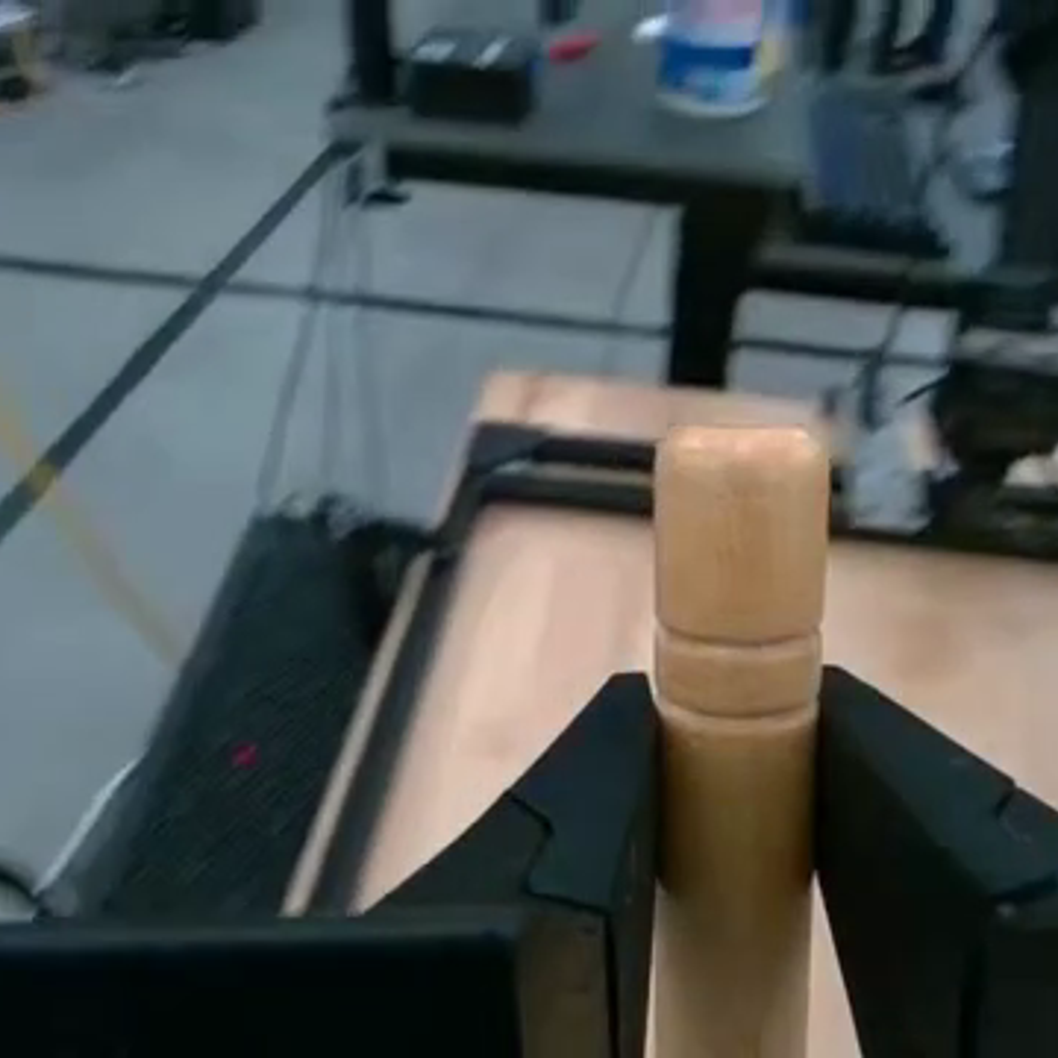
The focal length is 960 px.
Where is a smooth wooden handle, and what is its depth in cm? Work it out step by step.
Pixel: (736, 692)
Endpoints: (661, 741), (811, 743)
Apparent size = √((811 - 661)² + (743 - 741)²) = 150 px
Physical size ≈ 1.4 cm
Depth = focal length × physical size / apparent size = 960 × 1.4 / 150 = 9.0 cm
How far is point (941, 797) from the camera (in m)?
0.072
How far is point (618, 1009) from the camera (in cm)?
6.2
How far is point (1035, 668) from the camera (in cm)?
62.7
